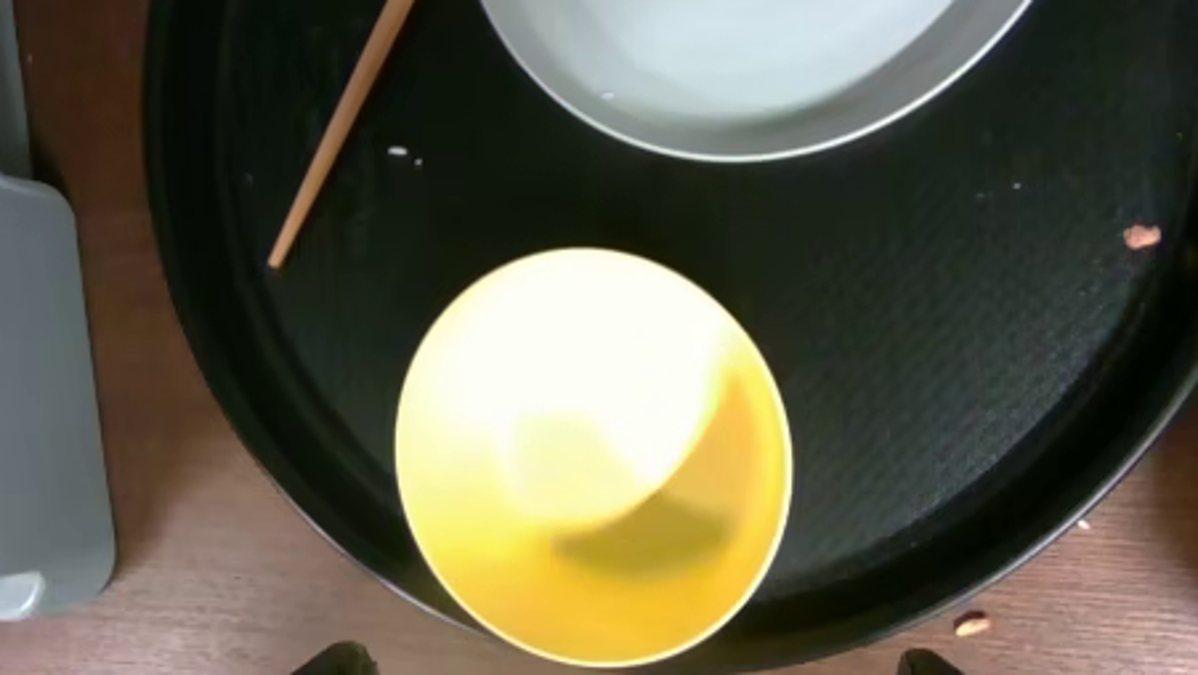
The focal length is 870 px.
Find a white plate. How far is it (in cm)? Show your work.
Location: (737, 27)
Edges: (498, 30), (1005, 30)
Span in the image = 1005 - 498 = 507 px
True span ~ 15.5 cm
Depth = focal length * true span / span in the image = 870 * 15.5 / 507 = 26.6 cm
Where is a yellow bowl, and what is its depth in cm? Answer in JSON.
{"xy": [596, 461], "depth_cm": 28.7}
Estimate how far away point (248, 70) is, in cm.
32.5
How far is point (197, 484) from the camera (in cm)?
35.2
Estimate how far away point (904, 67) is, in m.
0.257
